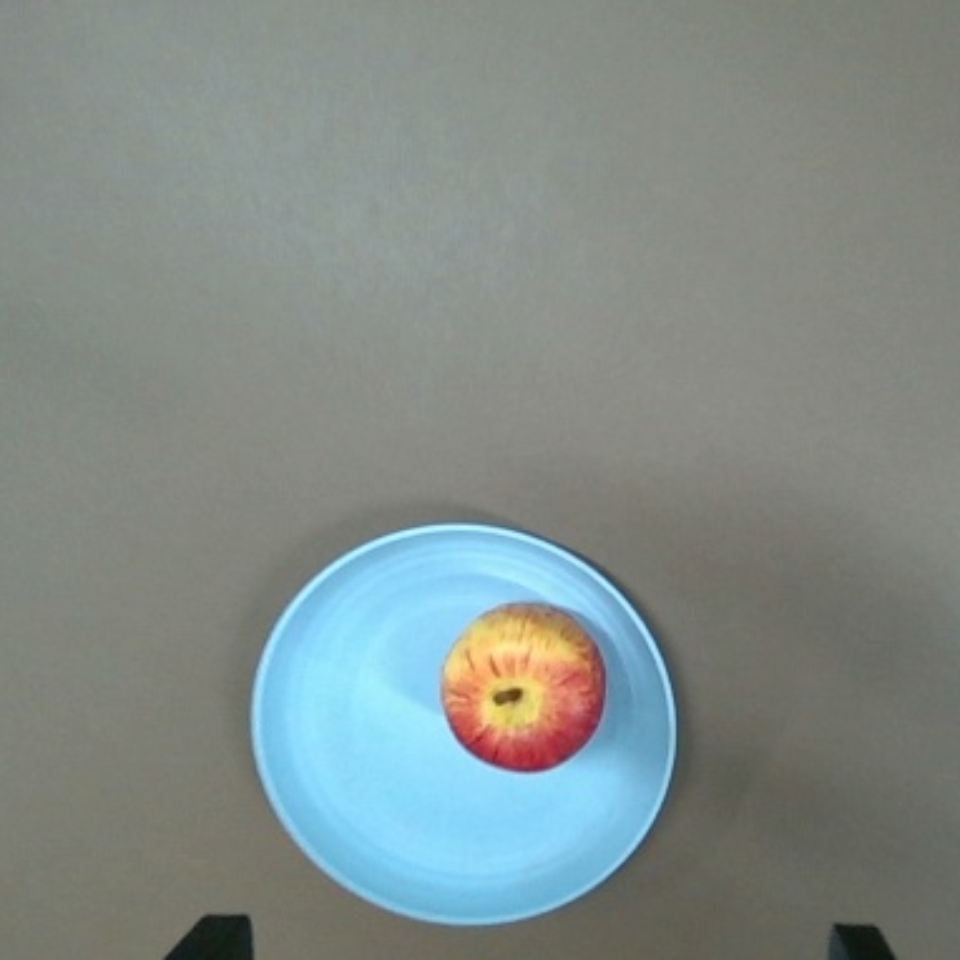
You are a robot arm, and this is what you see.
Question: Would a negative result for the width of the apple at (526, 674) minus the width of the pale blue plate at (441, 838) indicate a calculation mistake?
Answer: No

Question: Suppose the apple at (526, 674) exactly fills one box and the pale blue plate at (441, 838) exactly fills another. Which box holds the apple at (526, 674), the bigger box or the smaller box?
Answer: The smaller box

